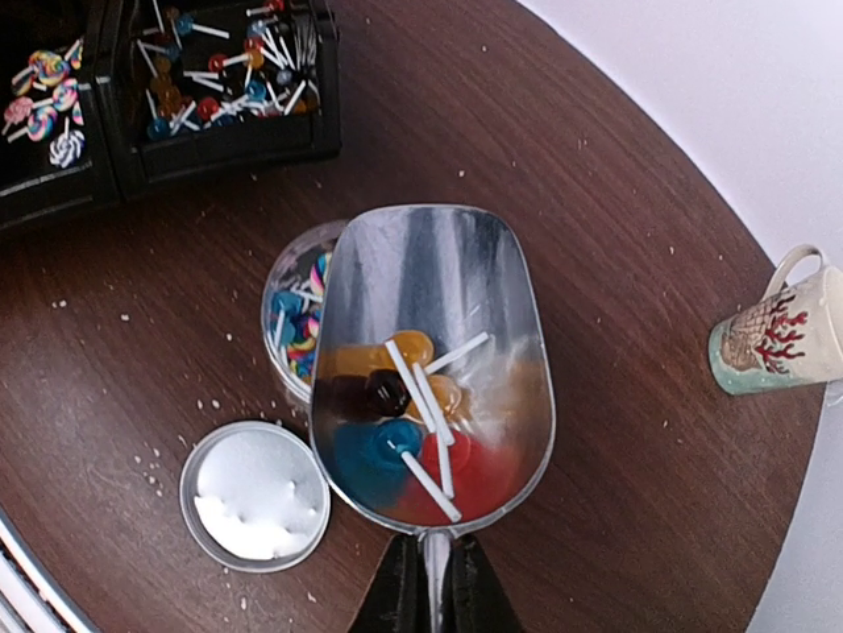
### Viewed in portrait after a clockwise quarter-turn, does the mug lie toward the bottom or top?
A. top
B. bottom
B. bottom

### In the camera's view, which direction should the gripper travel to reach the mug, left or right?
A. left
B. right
B. right

